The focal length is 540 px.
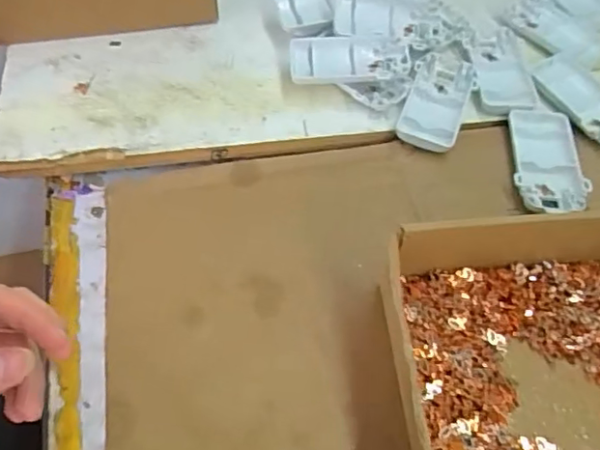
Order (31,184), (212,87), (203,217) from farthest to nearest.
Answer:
(31,184), (212,87), (203,217)

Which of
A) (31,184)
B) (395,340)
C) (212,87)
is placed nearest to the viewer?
(395,340)

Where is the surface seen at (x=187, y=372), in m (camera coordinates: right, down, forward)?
(-0.072, 0.095, 0.345)

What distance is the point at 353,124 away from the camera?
1.460 feet

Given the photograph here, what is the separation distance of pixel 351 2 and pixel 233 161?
177 mm

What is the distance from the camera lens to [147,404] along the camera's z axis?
332 mm

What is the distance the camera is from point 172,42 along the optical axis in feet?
1.60

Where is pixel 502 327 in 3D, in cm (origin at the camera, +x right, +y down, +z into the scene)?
(12.8, 6.5, 35.1)

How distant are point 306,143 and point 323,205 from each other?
0.06 metres

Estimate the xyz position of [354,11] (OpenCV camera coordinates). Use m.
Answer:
(0.046, -0.184, 0.472)

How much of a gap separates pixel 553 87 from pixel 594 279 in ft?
0.61

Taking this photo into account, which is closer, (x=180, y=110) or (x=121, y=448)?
(x=121, y=448)

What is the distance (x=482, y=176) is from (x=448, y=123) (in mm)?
51

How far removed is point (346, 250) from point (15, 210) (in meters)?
0.55

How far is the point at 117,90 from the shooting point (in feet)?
1.47

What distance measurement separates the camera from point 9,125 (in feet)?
1.38

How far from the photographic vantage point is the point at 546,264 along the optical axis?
0.36m

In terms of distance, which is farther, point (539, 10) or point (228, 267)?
point (539, 10)

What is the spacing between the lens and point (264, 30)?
0.49 metres

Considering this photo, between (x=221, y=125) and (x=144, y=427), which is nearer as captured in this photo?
(x=144, y=427)

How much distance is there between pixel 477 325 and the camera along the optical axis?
0.35 meters

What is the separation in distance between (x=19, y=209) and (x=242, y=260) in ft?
1.62

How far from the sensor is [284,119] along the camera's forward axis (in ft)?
1.45
